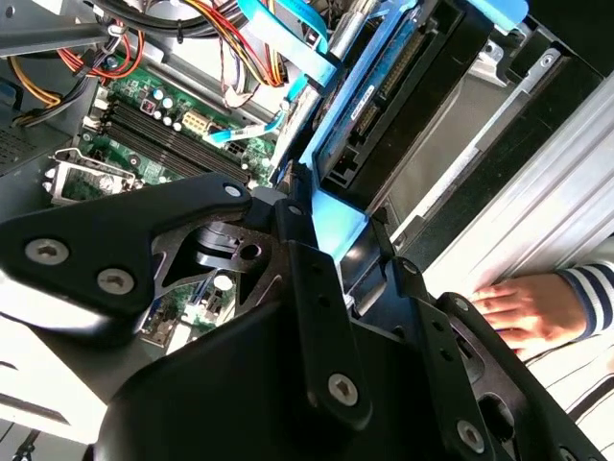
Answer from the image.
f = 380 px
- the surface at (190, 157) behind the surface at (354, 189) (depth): 193 millimetres
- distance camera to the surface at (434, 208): 202 millimetres
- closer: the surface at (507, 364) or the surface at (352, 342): the surface at (352, 342)
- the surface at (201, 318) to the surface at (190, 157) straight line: 200 millimetres
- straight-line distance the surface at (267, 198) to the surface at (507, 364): 83 millimetres
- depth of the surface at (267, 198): 124 millimetres
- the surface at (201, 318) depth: 446 millimetres
